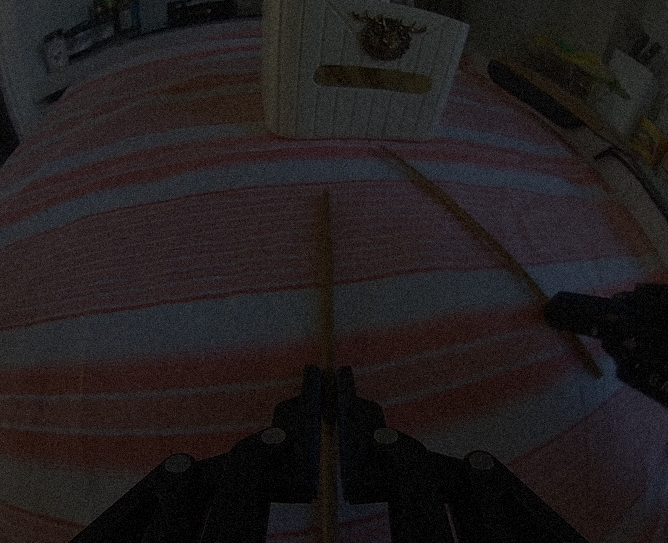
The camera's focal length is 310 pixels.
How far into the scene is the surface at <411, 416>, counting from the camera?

Approximately 117 mm.

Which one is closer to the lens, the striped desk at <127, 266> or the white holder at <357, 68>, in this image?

The striped desk.

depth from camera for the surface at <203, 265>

It's roughly 152 mm from the lens.

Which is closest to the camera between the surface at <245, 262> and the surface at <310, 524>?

The surface at <310, 524> is closer to the camera.

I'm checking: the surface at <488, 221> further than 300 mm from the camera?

No.

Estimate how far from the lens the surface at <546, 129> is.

Somewhere near 390 mm.

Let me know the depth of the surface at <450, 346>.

Roughly 140 mm.

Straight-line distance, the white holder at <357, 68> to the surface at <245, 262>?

approx 168 mm

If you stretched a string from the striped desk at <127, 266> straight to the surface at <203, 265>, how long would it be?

About 48 mm, straight-line.

